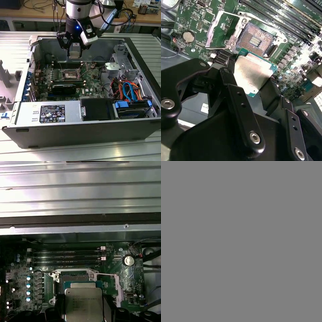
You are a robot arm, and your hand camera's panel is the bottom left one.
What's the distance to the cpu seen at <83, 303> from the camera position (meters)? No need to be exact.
0.15 m.
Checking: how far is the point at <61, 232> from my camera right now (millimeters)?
132 mm.
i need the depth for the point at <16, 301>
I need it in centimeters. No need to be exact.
26 cm.
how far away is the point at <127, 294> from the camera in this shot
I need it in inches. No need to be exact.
10 in.
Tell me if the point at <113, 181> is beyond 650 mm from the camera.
No.
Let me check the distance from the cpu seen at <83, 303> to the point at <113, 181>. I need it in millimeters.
294 mm.
